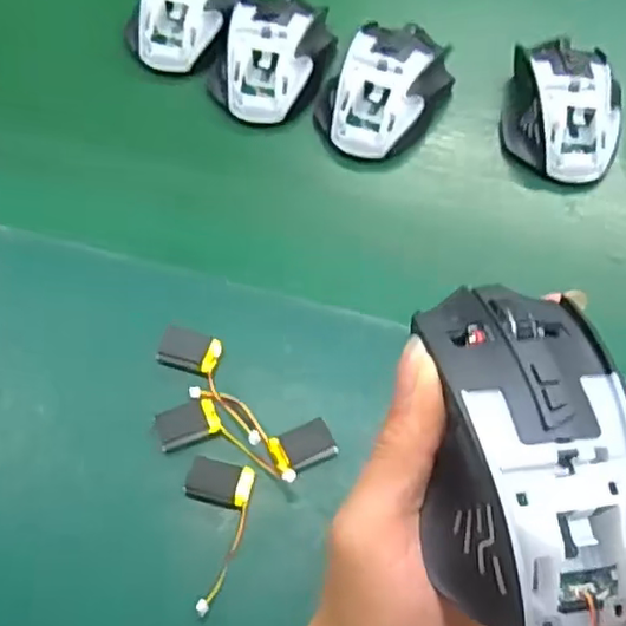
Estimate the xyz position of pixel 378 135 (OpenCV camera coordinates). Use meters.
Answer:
(0.042, -0.114, 0.487)

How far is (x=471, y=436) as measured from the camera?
209 millimetres

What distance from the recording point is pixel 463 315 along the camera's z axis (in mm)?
246

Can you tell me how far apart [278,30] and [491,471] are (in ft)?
1.281

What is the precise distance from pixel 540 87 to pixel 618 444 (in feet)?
1.081

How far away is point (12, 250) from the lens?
44.2 centimetres

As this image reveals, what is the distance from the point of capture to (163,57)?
1.751 ft

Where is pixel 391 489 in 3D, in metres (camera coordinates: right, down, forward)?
(0.023, 0.052, 0.217)

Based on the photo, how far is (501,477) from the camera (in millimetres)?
204

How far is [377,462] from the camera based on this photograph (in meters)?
0.221

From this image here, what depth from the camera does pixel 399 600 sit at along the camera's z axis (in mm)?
213

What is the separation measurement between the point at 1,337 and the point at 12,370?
2.2 cm

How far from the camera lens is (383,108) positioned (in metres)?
0.489

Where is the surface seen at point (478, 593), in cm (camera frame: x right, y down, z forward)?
(4.8, 8.2, 21.1)

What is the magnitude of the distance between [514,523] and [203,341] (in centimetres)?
23.4

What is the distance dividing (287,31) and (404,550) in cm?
39.4

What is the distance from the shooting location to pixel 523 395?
215 mm

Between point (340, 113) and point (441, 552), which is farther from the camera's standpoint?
point (340, 113)

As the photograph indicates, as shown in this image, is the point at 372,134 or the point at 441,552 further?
the point at 372,134

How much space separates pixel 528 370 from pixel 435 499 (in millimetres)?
48
